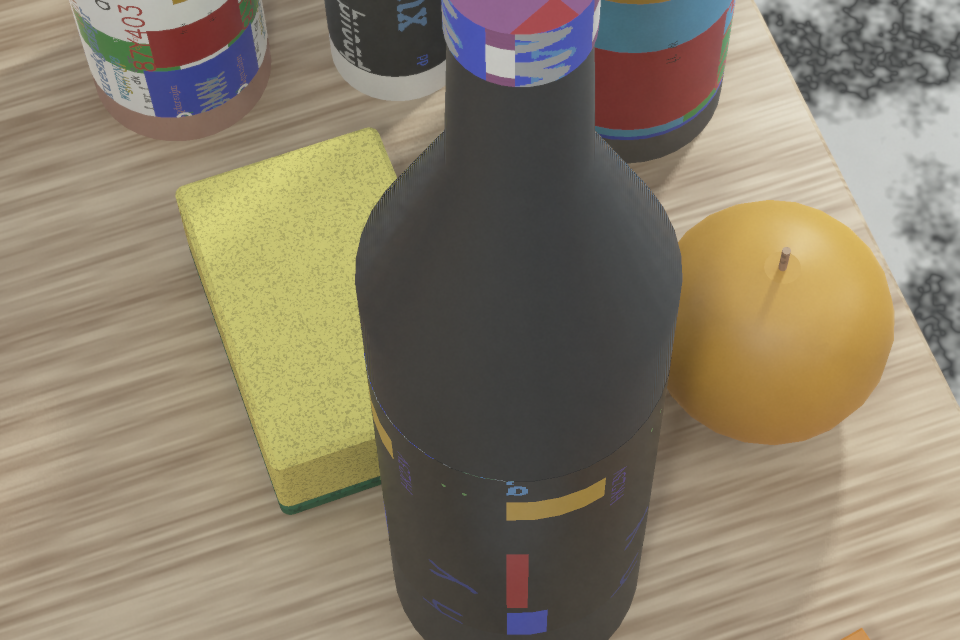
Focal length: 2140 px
The estimated depth of the sponge @ (295, 306) from the camera is 66.1 cm.
The distance separating the sponge @ (295, 306) and the bottle @ (518, 340) is roughly 20.6 cm.
In camera coordinates, the bottle @ (518, 340) has a depth of 46.5 cm.
The surface at (699, 285) lies at roughly 63.4 cm from the camera.
Given the surface at (661, 215) and the surface at (710, 296), the farther one from the lens is the surface at (710, 296).
